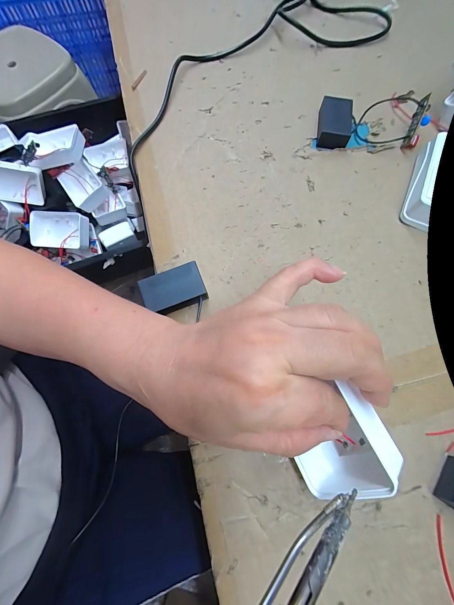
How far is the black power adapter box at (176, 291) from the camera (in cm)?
21.5
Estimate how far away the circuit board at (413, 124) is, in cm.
25.8
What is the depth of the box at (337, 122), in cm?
27.1
